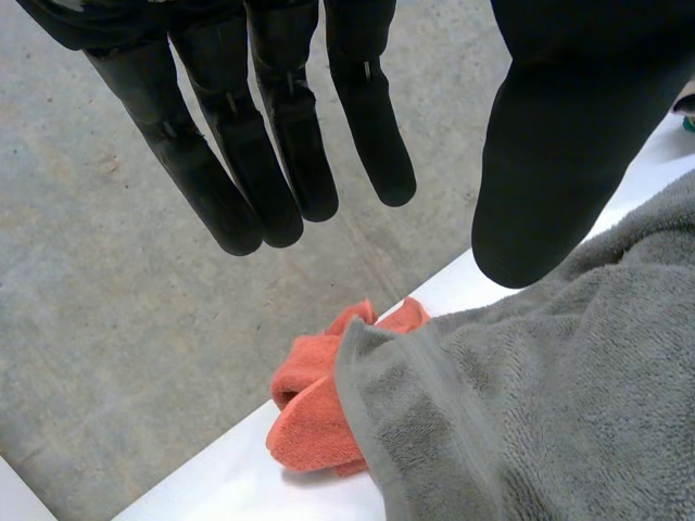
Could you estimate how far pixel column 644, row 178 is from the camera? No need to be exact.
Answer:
I'd say 539 mm.
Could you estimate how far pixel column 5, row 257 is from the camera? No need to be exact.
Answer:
I'd say 561 mm.
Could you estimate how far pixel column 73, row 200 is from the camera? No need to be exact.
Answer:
I'd say 583 mm.
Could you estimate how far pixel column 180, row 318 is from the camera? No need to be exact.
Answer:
I'd say 620 mm.
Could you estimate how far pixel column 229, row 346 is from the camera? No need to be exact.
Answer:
I'd say 638 mm.
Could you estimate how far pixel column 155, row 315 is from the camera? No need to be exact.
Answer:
I'd say 611 mm.
